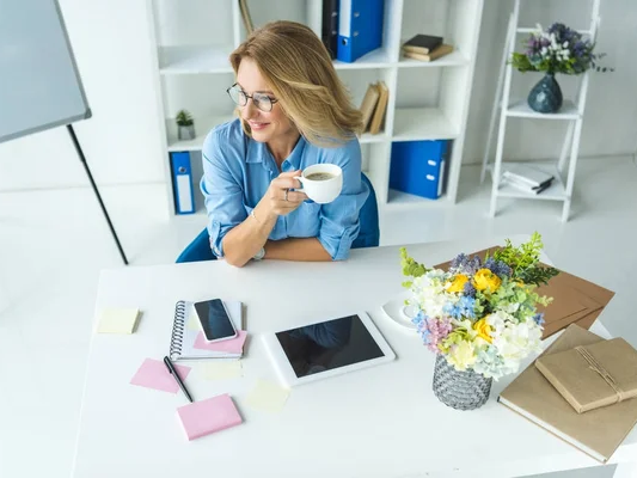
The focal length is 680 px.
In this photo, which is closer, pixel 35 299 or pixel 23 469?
pixel 23 469

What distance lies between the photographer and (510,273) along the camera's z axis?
127cm

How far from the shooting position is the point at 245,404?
4.58 ft

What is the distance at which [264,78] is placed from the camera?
1.66 metres

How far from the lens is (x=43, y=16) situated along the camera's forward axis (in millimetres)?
2504

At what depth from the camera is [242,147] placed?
6.02 ft

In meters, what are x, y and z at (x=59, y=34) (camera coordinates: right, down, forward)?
(-0.98, -0.77, 2.55)

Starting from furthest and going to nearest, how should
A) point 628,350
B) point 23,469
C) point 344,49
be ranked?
point 344,49 > point 23,469 > point 628,350

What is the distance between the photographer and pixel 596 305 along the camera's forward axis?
1707 mm

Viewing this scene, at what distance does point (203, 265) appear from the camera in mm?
1831

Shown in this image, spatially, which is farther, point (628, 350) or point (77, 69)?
point (77, 69)

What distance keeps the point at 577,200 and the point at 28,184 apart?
2878 millimetres

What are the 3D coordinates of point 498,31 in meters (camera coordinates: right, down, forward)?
(0.93, -1.07, 3.50)

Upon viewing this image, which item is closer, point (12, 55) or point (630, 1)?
point (12, 55)

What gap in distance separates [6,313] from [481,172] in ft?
8.26

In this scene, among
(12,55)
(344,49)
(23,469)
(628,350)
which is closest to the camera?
(628,350)

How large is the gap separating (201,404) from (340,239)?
63cm

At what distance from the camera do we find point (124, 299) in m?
1.70

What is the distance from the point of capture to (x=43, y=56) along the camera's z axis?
255cm

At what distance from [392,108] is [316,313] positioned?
1.79 metres

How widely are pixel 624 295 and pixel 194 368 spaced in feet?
6.84

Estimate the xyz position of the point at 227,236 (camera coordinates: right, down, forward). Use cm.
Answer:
(-24, -1, 180)

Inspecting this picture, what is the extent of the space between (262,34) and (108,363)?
0.87 meters
